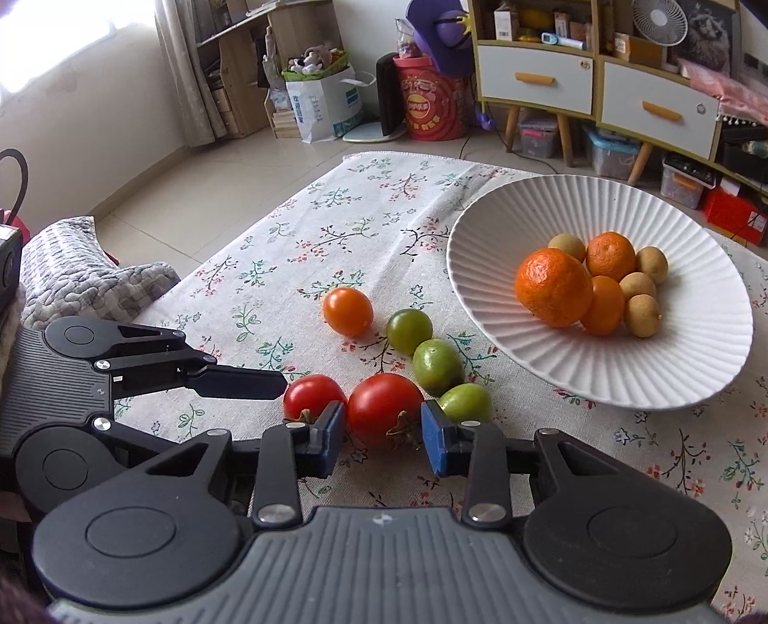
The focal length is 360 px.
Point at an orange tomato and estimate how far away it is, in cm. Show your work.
Pixel: (347, 311)
Endpoints: (328, 291), (368, 331)
Span in the image = √((368 − 328)² + (331 − 291)²) = 57 px
True span ≈ 3.7 cm
Depth = focal length × true span / span in the image = 360 × 3.7 / 57 = 23.4 cm
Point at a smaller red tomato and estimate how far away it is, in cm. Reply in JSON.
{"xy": [312, 395], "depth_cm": 16.5}
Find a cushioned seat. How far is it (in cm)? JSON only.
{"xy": [91, 273], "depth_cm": 28.9}
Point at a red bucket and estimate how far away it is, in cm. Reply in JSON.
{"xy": [434, 108], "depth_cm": 111.9}
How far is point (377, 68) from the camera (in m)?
1.03
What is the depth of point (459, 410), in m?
0.16
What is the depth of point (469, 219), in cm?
22.9
